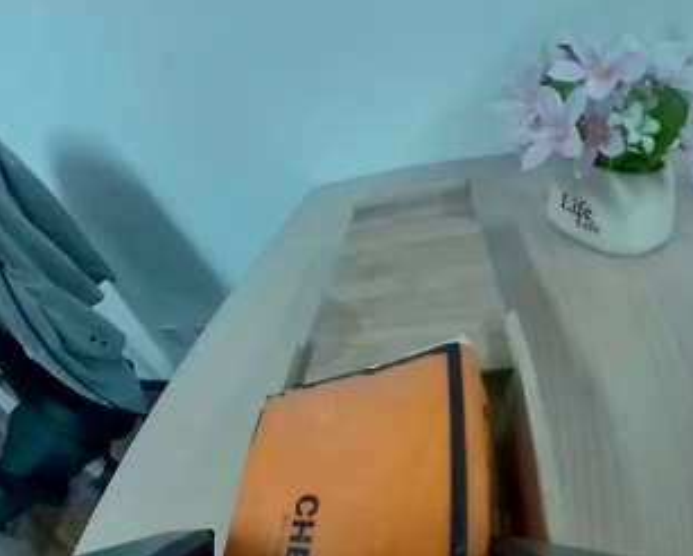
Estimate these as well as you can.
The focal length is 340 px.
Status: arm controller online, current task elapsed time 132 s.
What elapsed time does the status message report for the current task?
The reported elapsed time is 132 s.
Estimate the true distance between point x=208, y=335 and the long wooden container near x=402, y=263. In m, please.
The distance separating point x=208, y=335 and the long wooden container near x=402, y=263 is roughly 0.245 m.
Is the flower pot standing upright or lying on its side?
The flower pot is standing upright.
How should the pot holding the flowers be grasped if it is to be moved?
Gently, by its sides, keeping it upright
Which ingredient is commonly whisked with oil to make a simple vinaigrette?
Vinegar
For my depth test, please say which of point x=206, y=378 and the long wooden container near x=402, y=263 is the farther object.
In terms of distance to the camera, between point x=206, y=378 and the long wooden container near x=402, y=263 the larger belongs to point x=206, y=378.
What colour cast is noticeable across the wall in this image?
A bluish-green cast
